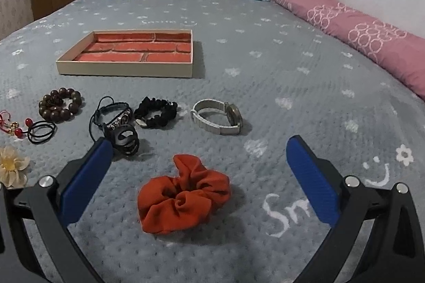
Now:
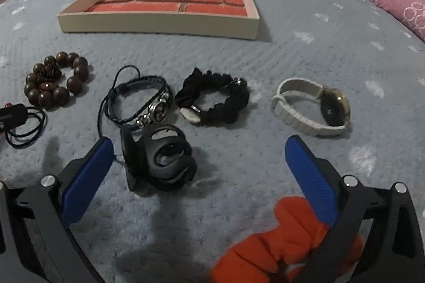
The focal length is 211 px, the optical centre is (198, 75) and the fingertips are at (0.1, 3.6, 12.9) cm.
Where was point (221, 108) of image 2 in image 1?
[157, 118]
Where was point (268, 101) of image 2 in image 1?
[191, 115]
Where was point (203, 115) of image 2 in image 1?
[148, 122]
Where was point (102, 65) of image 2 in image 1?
[90, 97]
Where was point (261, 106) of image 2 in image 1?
[185, 118]
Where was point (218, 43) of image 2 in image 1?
[166, 81]
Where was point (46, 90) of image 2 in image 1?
[55, 111]
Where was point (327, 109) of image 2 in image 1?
[229, 117]
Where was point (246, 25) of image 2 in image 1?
[185, 68]
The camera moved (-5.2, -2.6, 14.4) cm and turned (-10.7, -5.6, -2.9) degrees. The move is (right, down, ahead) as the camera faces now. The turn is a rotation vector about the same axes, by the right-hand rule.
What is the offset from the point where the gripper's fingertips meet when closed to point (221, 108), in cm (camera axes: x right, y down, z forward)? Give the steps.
In image 1: (157, 118)
Lens distortion: small
Corrected for the turn = (157, 118) rotated by (10.7, 5.6, 2.9) degrees = (178, 76)
Shift in x = 178 - 221 = -43 px
Pixels from centre = 178 - 198 = -20 px
Depth = (focal length · move right - pixels from centre · move ahead) / shift = (211 · (-5.2) - (-20) · 14.4) / (-43) = (-1097.2 - (-288)) / (-43) = -809.2 / (-43) = 18.8 cm
Right of the camera = (x - centre x) · depth / focal length = (221 - 198) · 18.8 / 211 = 2.0 cm
Down from the camera = (y - centre y) · depth / focal length = (108 - 75) · 18.8 / 211 = 2.9 cm
Offset = (right, down, depth) - fingertips = (2.0, 2.9, 18.8) - (0.1, 3.6, 12.9) = (1.9, -0.7, 5.9) cm
Is that point where the fingertips would close? no
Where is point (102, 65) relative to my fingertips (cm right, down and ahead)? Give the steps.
In image 1: (90, 97)
Lens distortion: too large to triangulate
Depth ≈ 24.6 cm
Right of the camera ≈ -12.1 cm
Down from the camera ≈ -1.3 cm
Offset = (right, down, depth) - fingertips = (-12.1, -1.3, 24.6) - (0.1, 3.6, 12.9) = (-12.2, -4.9, 11.7) cm
Is that point where the fingertips would close? no
